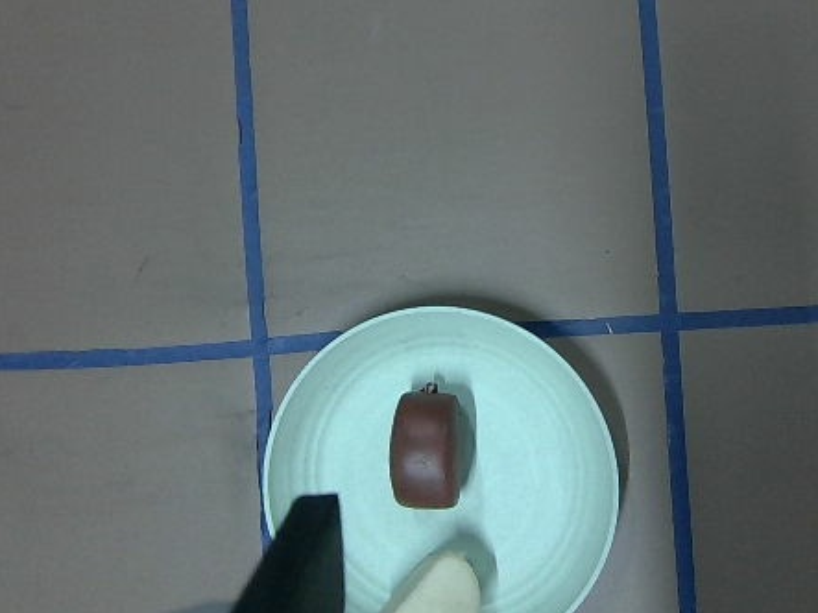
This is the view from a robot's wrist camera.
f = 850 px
Once the picture is rotated 180 degrees, which would have the larger top-origin y pixel value, the cream bun at (431, 608) or the brown bun at (427, 447)?
a) the cream bun b) the brown bun
b
Swiping the brown bun at (427, 447) toward the gripper: left or right, from the camera's view?
a) right b) left
a
